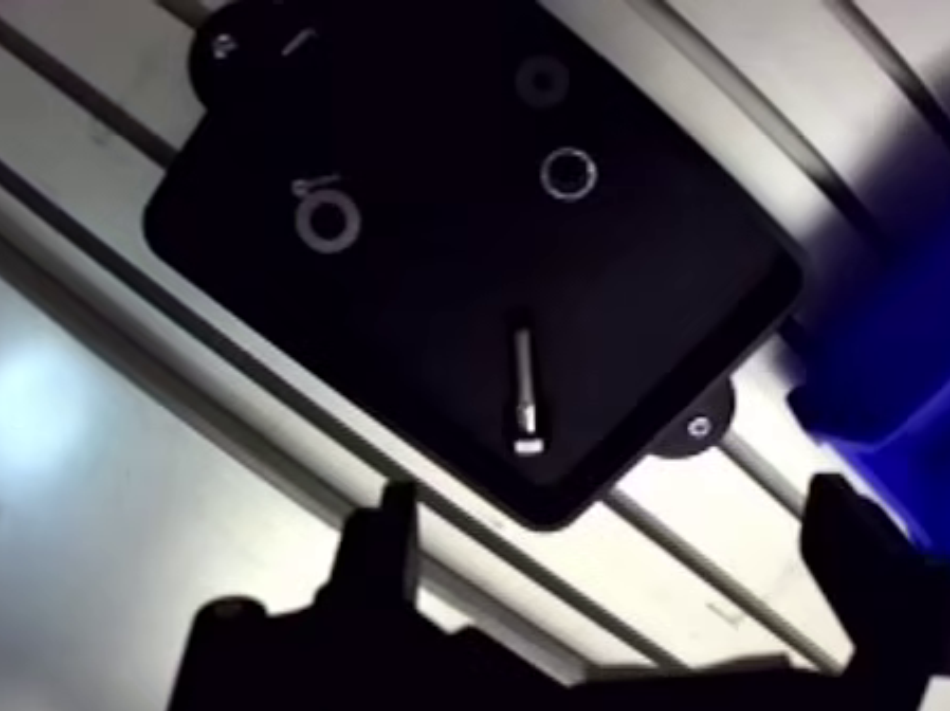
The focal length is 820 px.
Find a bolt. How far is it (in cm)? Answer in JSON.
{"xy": [523, 392], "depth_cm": 29.6}
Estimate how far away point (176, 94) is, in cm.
26.5
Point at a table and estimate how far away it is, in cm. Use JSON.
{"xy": [24, 424], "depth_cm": 32.0}
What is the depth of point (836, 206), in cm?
27.5
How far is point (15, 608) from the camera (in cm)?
37.4
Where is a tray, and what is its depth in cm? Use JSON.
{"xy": [659, 254], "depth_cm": 28.0}
